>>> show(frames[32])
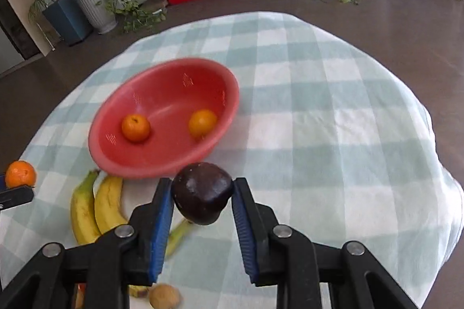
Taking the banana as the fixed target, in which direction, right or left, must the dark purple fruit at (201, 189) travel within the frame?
left

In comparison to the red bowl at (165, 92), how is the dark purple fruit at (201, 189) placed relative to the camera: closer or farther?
closer

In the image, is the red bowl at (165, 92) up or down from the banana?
up

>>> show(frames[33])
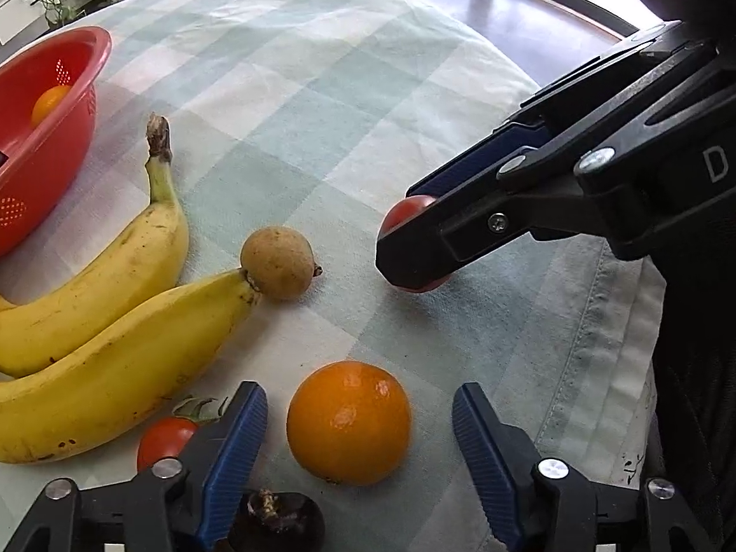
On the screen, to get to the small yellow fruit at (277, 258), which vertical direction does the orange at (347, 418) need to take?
up

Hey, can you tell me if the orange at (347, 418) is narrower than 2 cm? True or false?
false

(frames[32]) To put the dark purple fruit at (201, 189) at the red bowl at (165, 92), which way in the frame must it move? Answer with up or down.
up

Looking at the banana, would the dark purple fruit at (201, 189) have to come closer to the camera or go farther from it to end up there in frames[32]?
farther

